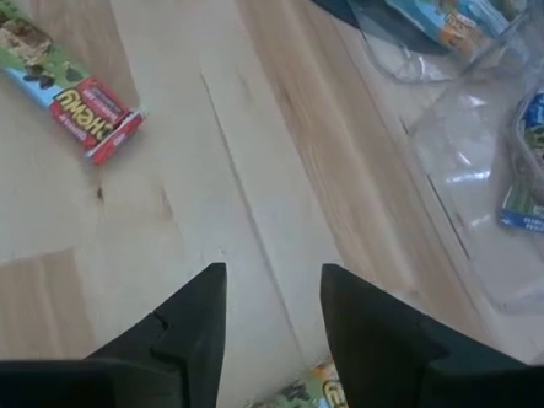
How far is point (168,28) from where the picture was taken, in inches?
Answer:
Approximately 10.0 in.
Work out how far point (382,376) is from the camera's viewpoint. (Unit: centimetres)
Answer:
About 7.2 cm.
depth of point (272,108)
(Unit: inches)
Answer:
I'd say 10.3 in.
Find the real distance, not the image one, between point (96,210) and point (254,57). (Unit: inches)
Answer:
5.9 in
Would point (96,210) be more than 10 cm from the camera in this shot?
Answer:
yes
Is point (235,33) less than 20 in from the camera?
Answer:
yes
